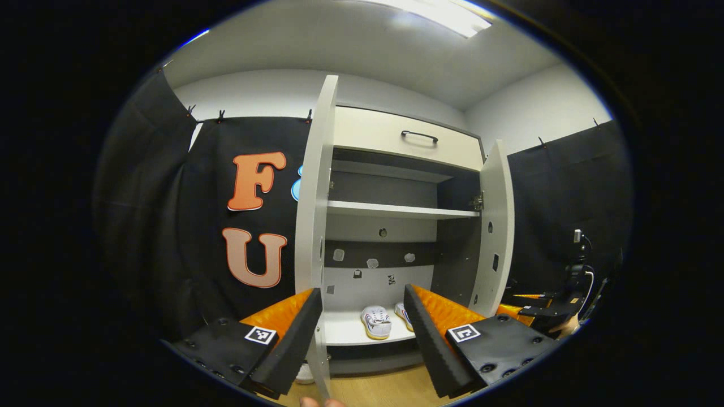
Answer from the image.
How far is the shoe cabinet at 396,210 from me, looking through this camera? I need it in mm. Reply in plain English. -> I'd say 465 mm.
If you measured straight from the surface at 474,205 to the surface at 279,327 with a ruler, what would you get? I need it in mm. Reply in plain English. -> Estimated: 628 mm.
how far is it the surface at 374,190 to the shoe cabinet at 396,210
I need it in mm. Reply in plain English. -> It's about 255 mm.
Estimate depth: the surface at 358,257. I need it in mm. Reply in plain English. -> 673 mm, roughly.
